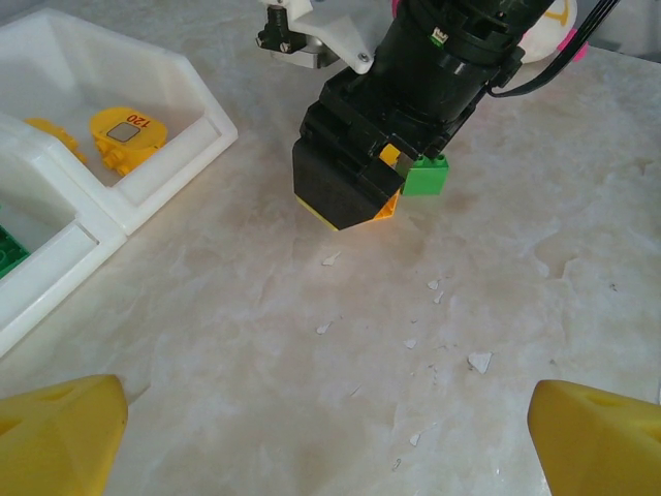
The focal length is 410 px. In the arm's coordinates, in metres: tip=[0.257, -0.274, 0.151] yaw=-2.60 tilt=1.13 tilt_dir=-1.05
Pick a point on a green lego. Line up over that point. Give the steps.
Green lego: pixel (426, 176)
Spot straight below the gripper: (312, 493)
Offset right in the picture ≈ 0.080 m
Offset up in the picture ≈ 0.207 m
Picture right, in the arm's axes = (cos(yaw), sin(yaw)) = (cos(-2.60), sin(-2.60)) = (-0.857, -0.516)
Picture up, in the arm's axes = (-sin(yaw), cos(yaw)) = (0.516, -0.857)
Move = offset right × picture right + offset up × picture up = 0.080 × (-0.857, -0.516) + 0.207 × (0.516, -0.857) = (0.038, -0.219) m
Target = tip + move = (0.257, -0.274) + (0.038, -0.219) = (0.295, -0.493) m
Length of the move = √(0.038² + (-0.219)²) = 0.222 m
Lined up before the move (within 0.02 m)? 0.222 ≥ 0.02, so no
